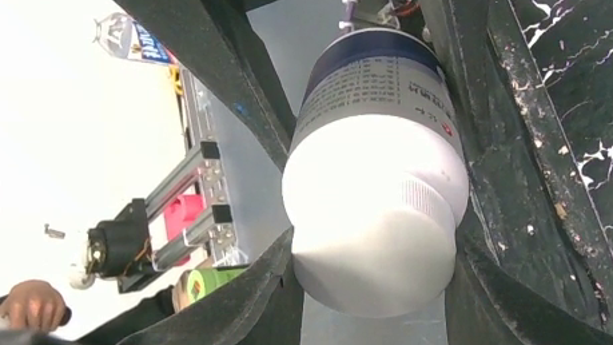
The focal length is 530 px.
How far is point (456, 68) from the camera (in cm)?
15.6
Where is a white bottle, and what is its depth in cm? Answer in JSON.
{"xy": [374, 187], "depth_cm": 11.7}
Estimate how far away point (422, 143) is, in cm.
12.7
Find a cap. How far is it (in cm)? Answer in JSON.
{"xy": [374, 244], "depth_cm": 11.9}
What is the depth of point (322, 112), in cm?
13.6
